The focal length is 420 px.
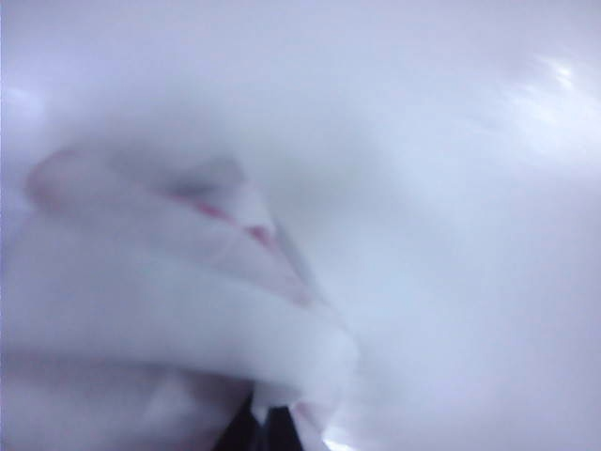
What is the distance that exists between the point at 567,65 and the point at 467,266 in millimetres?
65

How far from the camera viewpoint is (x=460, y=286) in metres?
0.13

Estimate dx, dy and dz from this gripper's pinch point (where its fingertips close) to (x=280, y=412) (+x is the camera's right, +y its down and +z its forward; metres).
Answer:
(0.004, 0.000, -0.008)

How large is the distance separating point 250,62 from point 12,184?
6.8 cm

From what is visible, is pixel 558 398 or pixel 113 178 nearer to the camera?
pixel 113 178

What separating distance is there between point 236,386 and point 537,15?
132mm

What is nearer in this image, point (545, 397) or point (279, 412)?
point (279, 412)

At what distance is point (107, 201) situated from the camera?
112mm

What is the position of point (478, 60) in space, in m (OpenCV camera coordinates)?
(0.046, -0.045, 0.115)

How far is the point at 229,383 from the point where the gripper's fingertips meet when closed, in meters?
0.03

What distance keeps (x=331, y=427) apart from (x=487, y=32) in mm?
119

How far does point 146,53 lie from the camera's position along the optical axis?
9.0 centimetres

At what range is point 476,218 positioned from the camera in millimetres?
124

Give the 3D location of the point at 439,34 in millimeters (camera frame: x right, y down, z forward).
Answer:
(33, -49, 110)

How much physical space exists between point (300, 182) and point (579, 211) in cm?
9.4

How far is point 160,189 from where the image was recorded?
4.39 inches

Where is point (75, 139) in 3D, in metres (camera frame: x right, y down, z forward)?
(-0.056, -0.021, 0.103)

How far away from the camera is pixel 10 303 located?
0.11 metres

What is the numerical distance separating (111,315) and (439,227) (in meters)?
0.09

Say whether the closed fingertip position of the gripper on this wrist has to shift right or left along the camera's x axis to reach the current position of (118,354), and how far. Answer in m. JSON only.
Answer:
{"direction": "left", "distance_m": 0.042}

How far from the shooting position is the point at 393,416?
128mm

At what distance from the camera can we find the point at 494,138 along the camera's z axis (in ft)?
0.40

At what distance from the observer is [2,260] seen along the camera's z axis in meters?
0.11

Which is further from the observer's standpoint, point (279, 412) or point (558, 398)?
point (558, 398)
